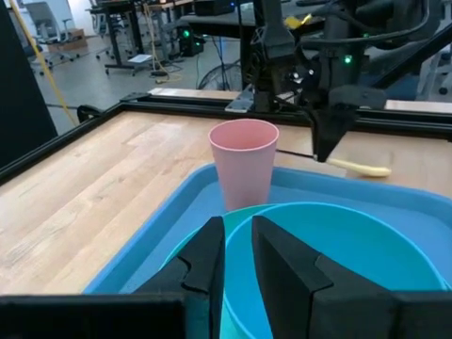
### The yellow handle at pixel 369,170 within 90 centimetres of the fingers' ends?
Yes.

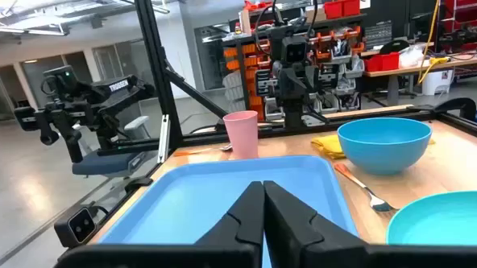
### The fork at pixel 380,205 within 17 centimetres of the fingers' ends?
No.

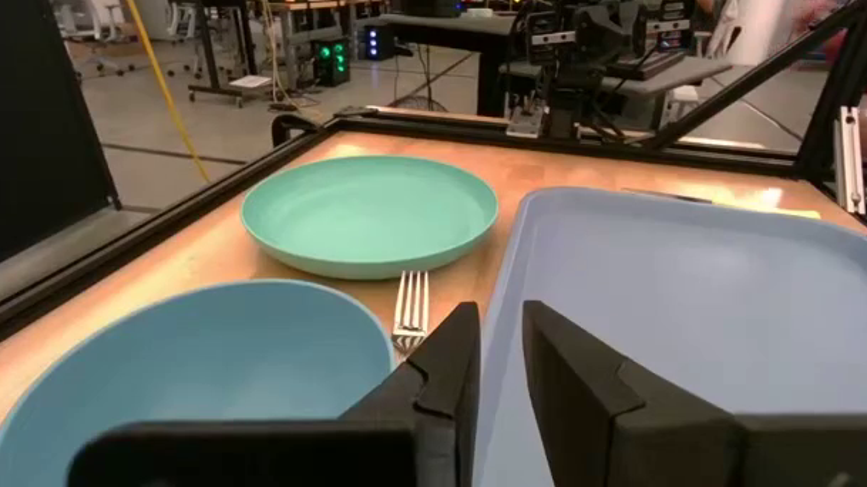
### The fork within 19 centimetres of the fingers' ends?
No.

